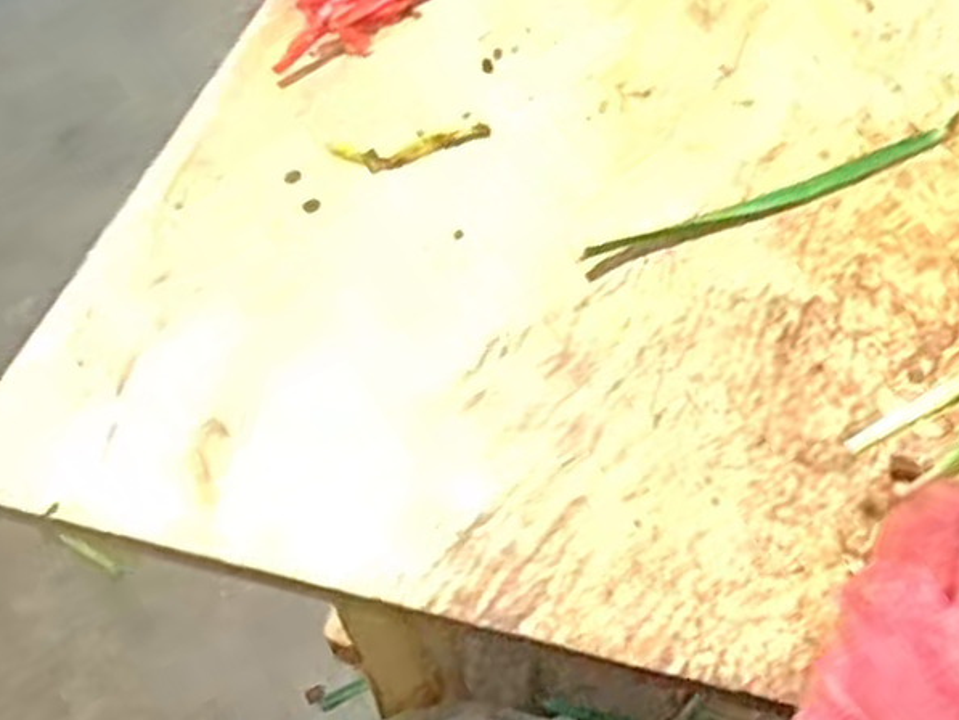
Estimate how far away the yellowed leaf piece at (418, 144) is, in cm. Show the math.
Edges: (333, 156), (490, 132)
True span ≈ 5.7 cm
Span in the image = √((490 - 333)² + (156 - 132)²) = 159 px
Focal length ≈ 1190 px
Depth = focal length · true span / span in the image = 1190 · 5.7 / 159 = 42.7 cm
